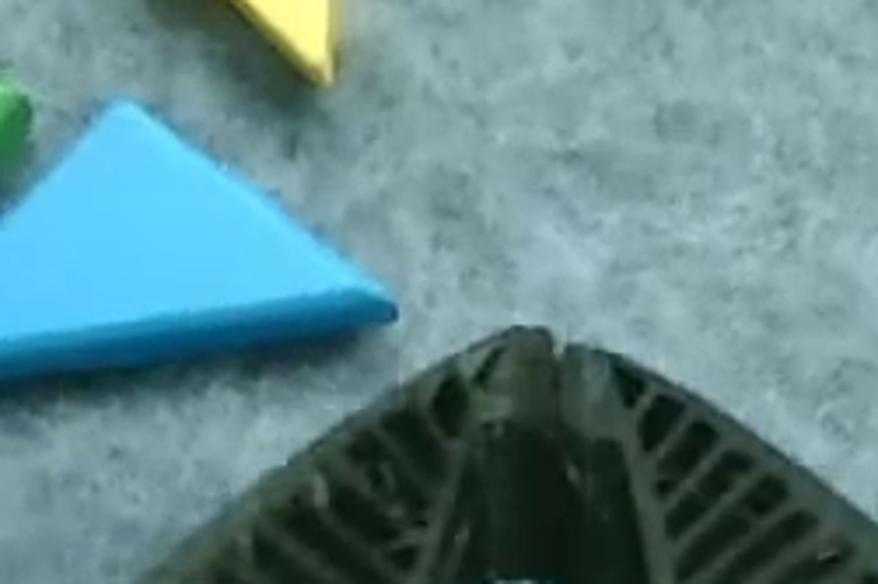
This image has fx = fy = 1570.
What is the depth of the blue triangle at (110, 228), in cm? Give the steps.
True span ≈ 2.3 cm
Edges: (94, 119), (130, 365)
Span in the image = sqrt((130 - 94)^2 + (365 - 119)^2) = 249 px
Depth = focal length * true span / span in the image = 1570 * 2.3 / 249 = 14.5 cm
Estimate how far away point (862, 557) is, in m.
0.099
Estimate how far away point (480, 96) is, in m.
0.164
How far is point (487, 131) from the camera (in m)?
0.164
